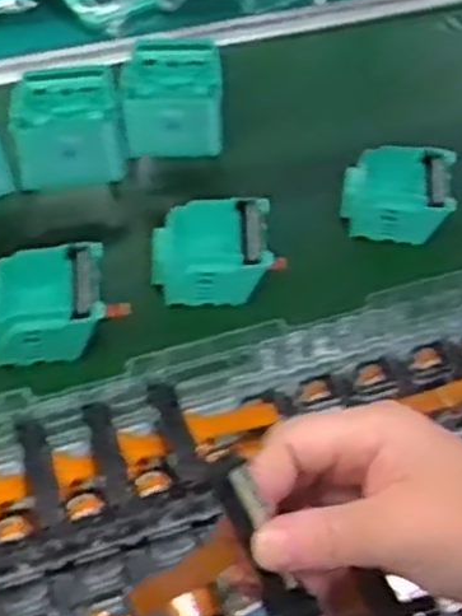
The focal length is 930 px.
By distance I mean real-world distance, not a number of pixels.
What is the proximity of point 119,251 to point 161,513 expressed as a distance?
0.965 feet

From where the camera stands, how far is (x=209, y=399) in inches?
19.57

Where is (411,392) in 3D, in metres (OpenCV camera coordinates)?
(0.099, 0.046, 0.506)

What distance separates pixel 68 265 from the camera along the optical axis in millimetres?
652

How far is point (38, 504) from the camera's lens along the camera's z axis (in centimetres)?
43.9

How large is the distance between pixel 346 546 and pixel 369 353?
0.199 metres

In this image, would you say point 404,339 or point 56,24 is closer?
point 404,339

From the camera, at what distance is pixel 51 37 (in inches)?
38.53

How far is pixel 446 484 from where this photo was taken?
0.348m

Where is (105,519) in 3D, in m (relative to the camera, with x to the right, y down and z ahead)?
(-0.057, 0.095, 0.431)

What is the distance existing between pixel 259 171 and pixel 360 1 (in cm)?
33.9

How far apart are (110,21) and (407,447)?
0.710 m

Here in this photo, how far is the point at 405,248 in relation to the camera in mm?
748

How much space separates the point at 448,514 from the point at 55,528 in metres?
0.181

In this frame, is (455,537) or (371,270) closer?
(455,537)

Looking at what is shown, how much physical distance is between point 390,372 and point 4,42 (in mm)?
675

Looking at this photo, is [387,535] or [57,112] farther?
[57,112]

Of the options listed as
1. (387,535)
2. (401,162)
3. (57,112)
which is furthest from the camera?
(57,112)

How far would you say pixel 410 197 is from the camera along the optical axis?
0.709 metres

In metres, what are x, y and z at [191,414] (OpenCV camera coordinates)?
(-0.020, 0.053, 0.476)

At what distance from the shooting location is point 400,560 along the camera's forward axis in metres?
0.338

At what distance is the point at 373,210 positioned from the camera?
72.0 centimetres

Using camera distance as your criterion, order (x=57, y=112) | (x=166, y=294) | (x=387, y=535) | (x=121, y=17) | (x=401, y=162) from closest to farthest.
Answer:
(x=387, y=535) → (x=166, y=294) → (x=401, y=162) → (x=57, y=112) → (x=121, y=17)
